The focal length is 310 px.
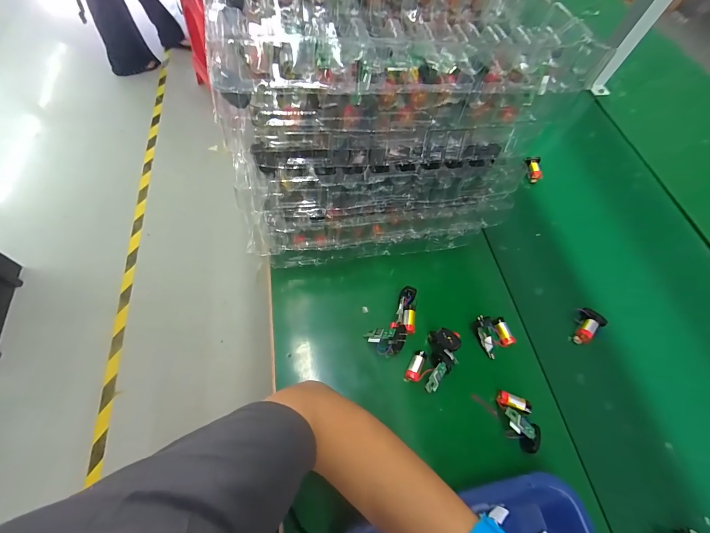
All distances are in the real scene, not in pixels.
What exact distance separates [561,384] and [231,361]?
971 millimetres

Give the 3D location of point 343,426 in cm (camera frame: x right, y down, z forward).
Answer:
(-0.9, 13.3, 25.8)

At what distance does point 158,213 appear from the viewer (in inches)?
49.29

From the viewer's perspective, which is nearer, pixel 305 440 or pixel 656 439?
pixel 305 440

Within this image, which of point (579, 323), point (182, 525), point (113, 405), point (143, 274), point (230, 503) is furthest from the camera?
point (143, 274)

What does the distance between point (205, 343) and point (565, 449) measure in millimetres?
1047

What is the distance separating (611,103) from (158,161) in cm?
159.8

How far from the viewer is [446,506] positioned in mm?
215

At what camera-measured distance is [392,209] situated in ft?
1.219

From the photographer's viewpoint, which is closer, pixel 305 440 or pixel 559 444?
pixel 305 440

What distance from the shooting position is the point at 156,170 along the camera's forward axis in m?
1.375

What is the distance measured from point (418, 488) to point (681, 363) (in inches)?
31.62

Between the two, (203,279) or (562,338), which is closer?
(562,338)

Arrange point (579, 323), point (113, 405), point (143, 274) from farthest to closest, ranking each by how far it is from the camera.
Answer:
point (143, 274), point (113, 405), point (579, 323)

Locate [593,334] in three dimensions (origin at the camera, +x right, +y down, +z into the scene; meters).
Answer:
(0.324, 0.092, 0.423)

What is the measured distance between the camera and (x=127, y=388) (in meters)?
0.989

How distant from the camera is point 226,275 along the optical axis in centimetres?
113.2

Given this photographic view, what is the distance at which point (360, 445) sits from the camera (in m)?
0.247

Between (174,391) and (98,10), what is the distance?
5.889ft

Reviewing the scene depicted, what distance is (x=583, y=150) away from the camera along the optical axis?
67.5 cm

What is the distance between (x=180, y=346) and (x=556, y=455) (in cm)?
108.4

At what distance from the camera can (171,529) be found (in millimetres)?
131

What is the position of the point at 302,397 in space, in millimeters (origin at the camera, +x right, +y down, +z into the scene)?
(-47, 118, 282)
